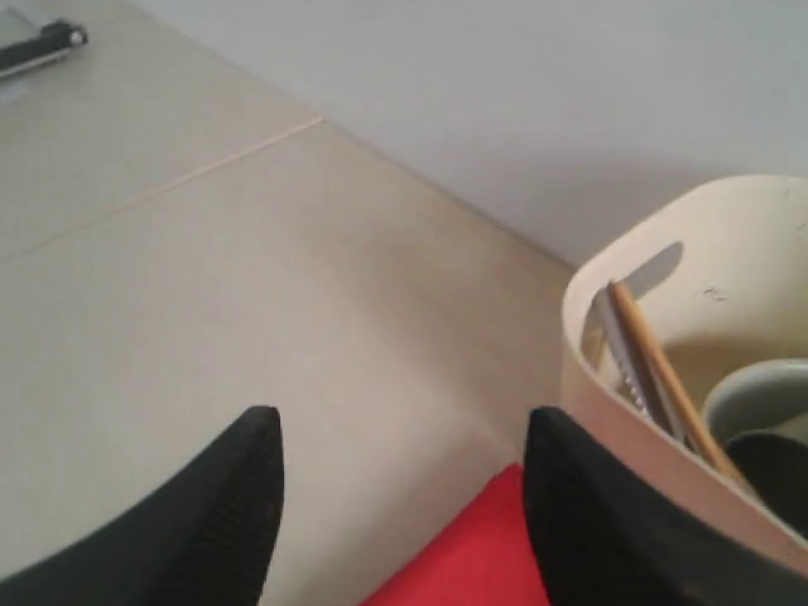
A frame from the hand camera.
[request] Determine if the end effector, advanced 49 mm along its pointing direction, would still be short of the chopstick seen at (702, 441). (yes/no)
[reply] yes
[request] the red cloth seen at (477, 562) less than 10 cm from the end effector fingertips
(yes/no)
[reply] no
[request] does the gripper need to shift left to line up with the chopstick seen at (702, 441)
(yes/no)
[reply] no
